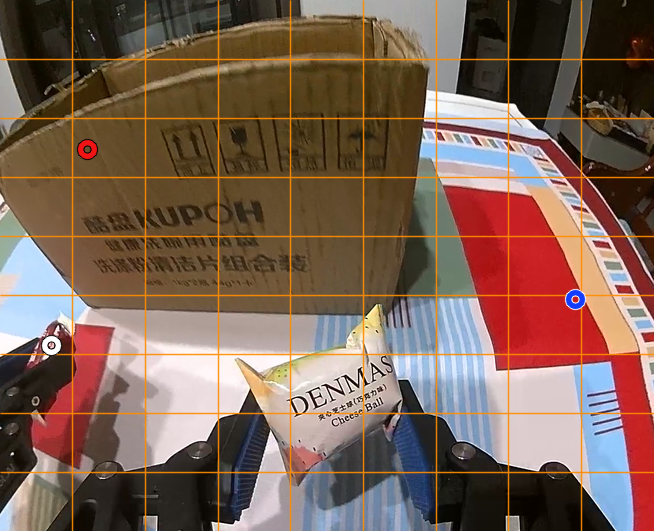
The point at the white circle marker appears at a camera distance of 126 mm.
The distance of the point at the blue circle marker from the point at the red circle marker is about 314 mm.
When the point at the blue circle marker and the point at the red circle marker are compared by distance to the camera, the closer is the point at the red circle marker.
